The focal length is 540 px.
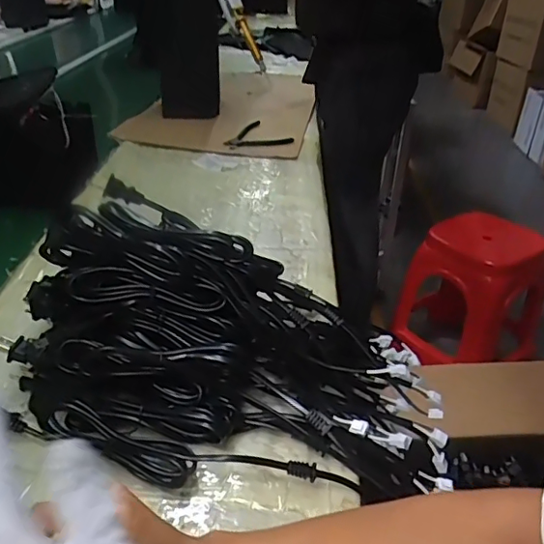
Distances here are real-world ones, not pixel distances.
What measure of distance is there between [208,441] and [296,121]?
99.9 cm

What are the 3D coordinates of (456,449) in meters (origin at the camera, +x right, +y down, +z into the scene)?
(0.294, 0.284, 0.866)

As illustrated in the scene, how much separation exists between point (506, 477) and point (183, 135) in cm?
87.9

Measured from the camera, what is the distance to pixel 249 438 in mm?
478

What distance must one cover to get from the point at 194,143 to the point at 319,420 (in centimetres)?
79.6

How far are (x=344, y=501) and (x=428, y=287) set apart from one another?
158.1 cm

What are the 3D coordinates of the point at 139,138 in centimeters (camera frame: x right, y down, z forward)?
(-27.5, -27.6, 112.1)

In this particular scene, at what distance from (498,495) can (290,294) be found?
0.284m

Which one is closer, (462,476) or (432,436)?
(432,436)

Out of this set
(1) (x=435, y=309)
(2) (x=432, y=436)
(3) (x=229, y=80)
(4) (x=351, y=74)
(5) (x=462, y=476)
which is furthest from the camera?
(1) (x=435, y=309)

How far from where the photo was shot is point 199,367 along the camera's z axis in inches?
18.72

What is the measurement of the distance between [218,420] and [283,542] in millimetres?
142

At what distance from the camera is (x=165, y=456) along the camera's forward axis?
0.437 meters

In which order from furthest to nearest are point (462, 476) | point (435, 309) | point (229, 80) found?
point (435, 309)
point (229, 80)
point (462, 476)

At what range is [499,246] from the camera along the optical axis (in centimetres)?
147.5

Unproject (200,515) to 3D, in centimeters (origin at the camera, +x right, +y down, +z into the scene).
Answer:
(-5.6, 19.0, 41.3)

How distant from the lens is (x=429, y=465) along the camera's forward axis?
506 mm

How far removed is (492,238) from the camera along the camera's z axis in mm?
1512

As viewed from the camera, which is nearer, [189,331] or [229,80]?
[189,331]

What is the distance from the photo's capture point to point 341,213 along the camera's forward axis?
4.711ft

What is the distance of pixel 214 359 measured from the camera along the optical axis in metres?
0.474

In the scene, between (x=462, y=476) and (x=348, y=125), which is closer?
(x=462, y=476)

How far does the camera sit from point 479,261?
1.418 m
